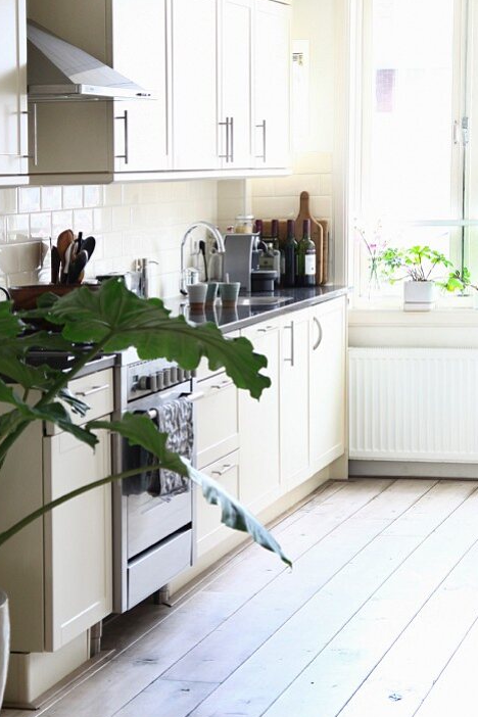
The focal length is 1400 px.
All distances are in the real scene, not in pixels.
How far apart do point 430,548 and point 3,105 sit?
2.71 meters

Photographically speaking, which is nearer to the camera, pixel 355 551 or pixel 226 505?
pixel 226 505

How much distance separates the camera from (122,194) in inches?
242

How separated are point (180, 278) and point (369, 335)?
1186 mm

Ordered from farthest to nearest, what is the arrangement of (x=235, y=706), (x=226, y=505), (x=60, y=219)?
(x=60, y=219), (x=235, y=706), (x=226, y=505)

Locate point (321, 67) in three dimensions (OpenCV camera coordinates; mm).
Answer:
(428, -1514, 7270)

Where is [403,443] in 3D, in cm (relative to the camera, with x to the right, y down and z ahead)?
(86, 45, 733)

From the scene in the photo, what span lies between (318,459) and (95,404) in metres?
2.67

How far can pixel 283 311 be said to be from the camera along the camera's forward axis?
619cm

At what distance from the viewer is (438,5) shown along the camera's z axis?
7307 mm

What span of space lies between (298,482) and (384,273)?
1.45 meters

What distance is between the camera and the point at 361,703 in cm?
418

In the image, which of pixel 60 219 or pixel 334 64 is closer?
pixel 60 219

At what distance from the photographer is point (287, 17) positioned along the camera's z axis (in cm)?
707

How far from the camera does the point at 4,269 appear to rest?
5.15m

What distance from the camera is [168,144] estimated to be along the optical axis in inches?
225

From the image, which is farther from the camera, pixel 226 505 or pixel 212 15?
pixel 212 15

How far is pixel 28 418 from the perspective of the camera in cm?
345

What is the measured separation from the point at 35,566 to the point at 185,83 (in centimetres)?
251

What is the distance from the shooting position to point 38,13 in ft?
17.1

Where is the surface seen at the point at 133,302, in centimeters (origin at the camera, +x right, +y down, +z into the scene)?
(-26, -14, 349)

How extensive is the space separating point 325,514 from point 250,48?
223 cm

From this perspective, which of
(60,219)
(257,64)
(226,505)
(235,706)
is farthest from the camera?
(257,64)
